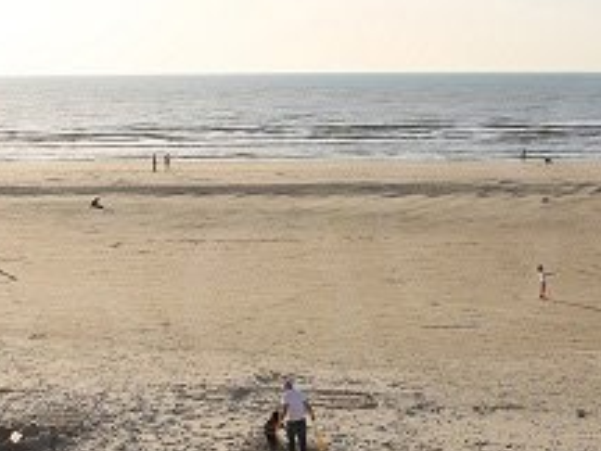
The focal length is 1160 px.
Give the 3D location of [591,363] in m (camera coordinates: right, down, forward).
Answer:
(4.99, 2.37, 19.47)

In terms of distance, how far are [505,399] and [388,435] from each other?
8.44 ft

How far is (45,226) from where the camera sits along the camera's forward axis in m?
38.2

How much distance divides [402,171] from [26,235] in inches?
911

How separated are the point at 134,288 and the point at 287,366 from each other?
8369mm

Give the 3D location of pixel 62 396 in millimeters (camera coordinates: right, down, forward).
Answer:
(-3527, 2576, 17851)

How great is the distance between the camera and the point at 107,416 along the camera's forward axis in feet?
55.1

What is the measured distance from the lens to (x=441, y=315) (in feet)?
77.3

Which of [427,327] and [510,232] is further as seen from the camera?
[510,232]

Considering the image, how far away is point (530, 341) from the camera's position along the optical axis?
21.2m

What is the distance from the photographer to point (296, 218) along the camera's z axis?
38.7 meters

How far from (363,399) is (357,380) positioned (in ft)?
3.88

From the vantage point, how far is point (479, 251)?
103ft

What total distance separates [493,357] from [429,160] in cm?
4521

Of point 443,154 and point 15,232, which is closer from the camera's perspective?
point 15,232

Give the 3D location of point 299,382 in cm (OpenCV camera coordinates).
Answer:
(-1, 253, 1872)

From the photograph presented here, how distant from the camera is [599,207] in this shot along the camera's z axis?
40.2m

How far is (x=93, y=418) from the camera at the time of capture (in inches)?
655

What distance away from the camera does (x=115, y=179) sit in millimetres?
52439

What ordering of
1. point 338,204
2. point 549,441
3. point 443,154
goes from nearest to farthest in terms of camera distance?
point 549,441 < point 338,204 < point 443,154

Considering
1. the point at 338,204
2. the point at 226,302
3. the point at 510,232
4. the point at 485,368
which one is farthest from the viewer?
the point at 338,204

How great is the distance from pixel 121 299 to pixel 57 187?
81.0 ft

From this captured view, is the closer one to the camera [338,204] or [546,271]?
[546,271]
